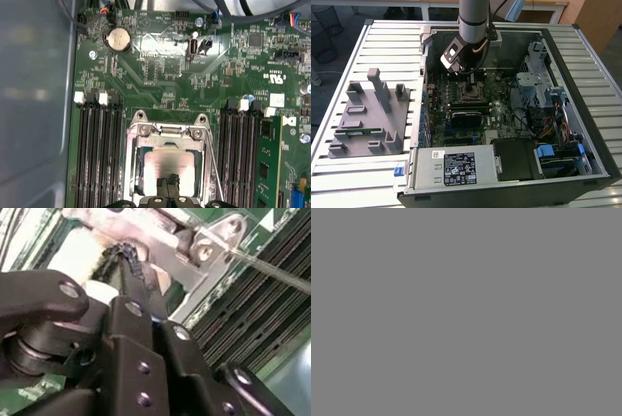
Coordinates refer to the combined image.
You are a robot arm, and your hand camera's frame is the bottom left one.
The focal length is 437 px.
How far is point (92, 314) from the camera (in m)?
0.125
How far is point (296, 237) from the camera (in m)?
0.162
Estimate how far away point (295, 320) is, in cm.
18.2
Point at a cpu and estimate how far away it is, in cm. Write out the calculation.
Position in the image: (77, 252)
Opposite edges: (61, 244), (97, 264)
Span in the image = √((97 - 61)² + (264 - 244)²) = 41 px
True span ≈ 1.5 cm
Depth = focal length · true span / span in the image = 437 · 1.5 / 41 = 16.0 cm
